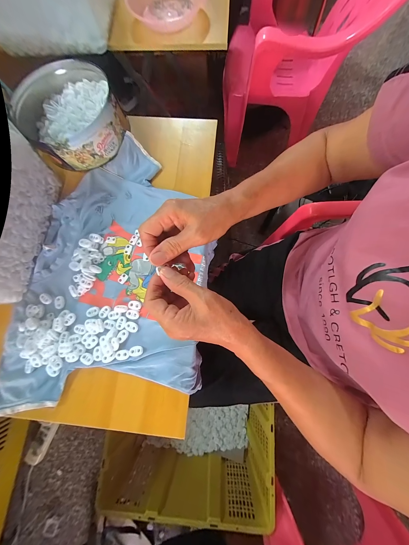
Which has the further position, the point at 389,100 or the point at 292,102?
the point at 292,102

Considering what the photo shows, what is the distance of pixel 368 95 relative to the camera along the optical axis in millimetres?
939

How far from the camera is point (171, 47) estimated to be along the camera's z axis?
44.8cm

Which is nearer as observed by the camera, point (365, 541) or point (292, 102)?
point (365, 541)

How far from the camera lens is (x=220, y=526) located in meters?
0.517

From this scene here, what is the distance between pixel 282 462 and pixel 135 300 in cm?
93.4

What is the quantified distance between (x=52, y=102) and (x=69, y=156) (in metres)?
0.148

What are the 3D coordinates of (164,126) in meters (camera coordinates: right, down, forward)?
(-0.087, -0.324, 0.411)

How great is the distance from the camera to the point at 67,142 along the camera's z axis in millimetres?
332

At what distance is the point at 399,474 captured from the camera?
0.635ft

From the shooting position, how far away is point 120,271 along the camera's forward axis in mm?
357

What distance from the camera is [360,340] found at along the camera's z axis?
196 mm

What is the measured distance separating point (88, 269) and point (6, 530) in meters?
1.224

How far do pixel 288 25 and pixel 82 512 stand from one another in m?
2.218

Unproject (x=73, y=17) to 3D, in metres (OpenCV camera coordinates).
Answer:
(-0.297, -0.583, 0.420)

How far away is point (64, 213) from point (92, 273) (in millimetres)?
138

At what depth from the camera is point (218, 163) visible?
0.613m

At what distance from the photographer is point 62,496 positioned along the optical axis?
30.03 inches

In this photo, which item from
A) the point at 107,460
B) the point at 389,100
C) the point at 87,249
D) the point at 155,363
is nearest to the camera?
the point at 389,100

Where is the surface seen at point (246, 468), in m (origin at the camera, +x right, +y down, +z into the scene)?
(0.145, 0.660, 0.675)

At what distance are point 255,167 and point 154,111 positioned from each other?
59.9cm

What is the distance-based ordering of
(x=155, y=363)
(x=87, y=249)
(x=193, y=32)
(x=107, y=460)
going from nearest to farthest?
(x=155, y=363)
(x=87, y=249)
(x=193, y=32)
(x=107, y=460)

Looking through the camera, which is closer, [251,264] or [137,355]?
[137,355]
